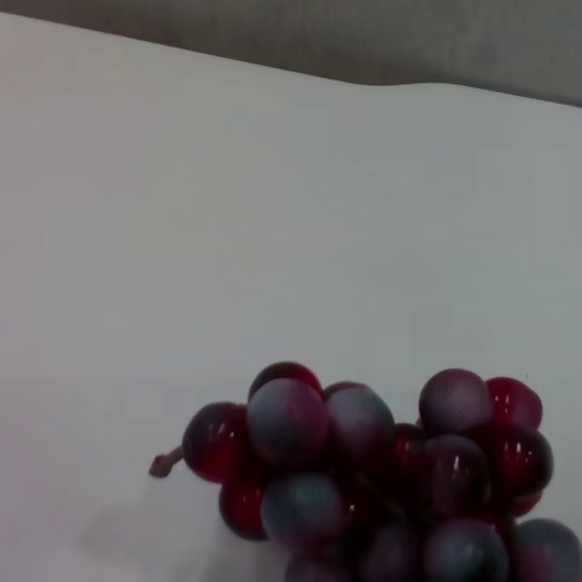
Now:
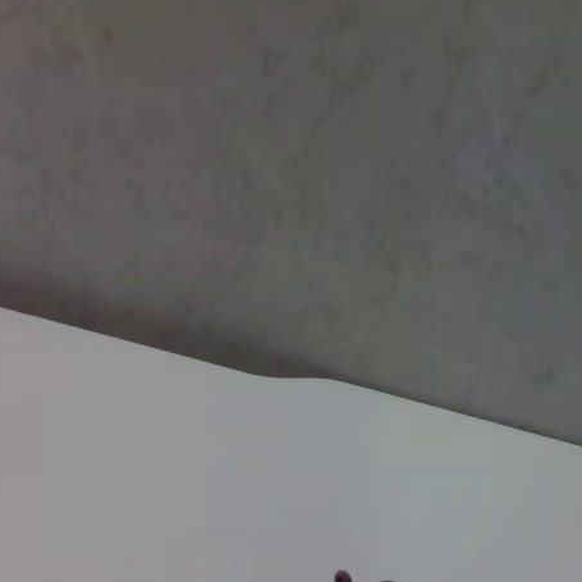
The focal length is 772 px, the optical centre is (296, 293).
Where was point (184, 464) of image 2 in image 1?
[288, 184]
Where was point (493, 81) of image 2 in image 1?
out of view
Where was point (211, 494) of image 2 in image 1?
[319, 213]
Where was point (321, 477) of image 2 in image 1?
[437, 190]
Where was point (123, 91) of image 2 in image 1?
out of view
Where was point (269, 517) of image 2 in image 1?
[381, 234]
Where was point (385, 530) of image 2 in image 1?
[509, 241]
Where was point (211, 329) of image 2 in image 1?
[306, 35]
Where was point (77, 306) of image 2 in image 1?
[158, 19]
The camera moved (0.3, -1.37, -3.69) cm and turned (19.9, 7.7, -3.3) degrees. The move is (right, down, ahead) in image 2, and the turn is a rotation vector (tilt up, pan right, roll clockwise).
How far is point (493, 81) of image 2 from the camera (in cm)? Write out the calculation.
In image 1: out of view, so can't triangulate
Depth by eye ~ 44.9 cm
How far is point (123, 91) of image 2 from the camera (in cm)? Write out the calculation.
In image 1: out of view, so can't triangulate
Depth by eye ~ 50.2 cm
